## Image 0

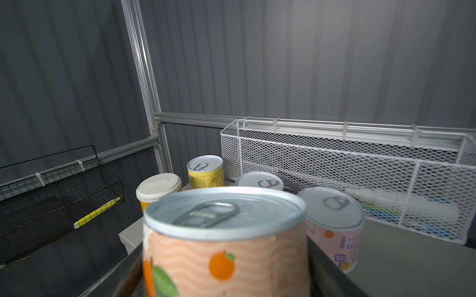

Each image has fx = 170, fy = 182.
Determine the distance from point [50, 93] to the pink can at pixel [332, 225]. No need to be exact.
I'd say 70 cm.
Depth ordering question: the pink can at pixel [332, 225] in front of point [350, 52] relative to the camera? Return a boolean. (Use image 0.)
true
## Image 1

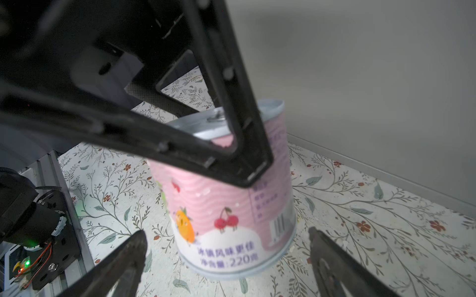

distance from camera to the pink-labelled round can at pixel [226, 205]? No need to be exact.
Depth: 6 cm.
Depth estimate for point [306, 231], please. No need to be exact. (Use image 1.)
Approximately 26 cm.
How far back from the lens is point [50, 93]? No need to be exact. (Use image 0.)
About 46 cm from the camera.
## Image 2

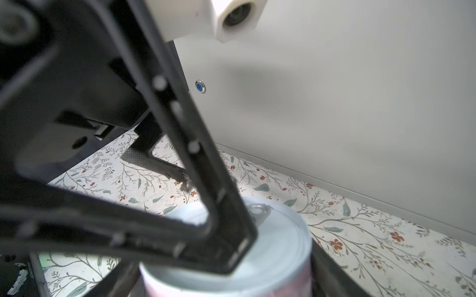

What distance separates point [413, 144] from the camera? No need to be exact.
I'd estimate 21 cm.
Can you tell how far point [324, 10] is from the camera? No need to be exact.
That's 18 cm.
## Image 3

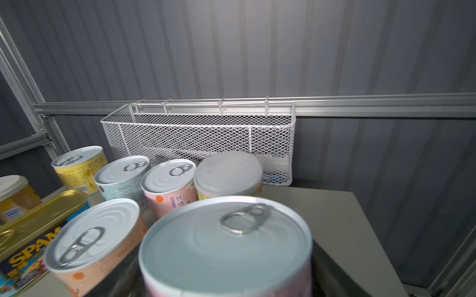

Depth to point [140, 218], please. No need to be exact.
It's about 17 cm away.
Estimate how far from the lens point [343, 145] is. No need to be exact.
Its depth is about 35 cm.
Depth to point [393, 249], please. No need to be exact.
Depth: 42 cm.
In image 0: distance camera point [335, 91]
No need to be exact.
Depth: 34 cm.
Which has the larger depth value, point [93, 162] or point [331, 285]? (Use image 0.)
Point [93, 162], by depth.
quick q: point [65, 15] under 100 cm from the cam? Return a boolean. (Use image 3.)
true
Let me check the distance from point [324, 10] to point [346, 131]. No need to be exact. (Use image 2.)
15 cm or so.
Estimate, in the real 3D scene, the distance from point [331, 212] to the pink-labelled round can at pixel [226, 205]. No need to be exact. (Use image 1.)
Around 27 cm, point to point.
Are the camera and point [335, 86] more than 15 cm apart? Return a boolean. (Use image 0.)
true
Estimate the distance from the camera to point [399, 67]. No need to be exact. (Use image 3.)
Roughly 27 cm from the viewpoint.
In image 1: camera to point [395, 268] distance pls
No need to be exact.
It's about 21 cm away.
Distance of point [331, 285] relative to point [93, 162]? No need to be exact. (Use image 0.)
It comes to 67 cm.
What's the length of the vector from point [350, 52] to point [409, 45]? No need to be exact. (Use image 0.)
They're about 8 cm apart.
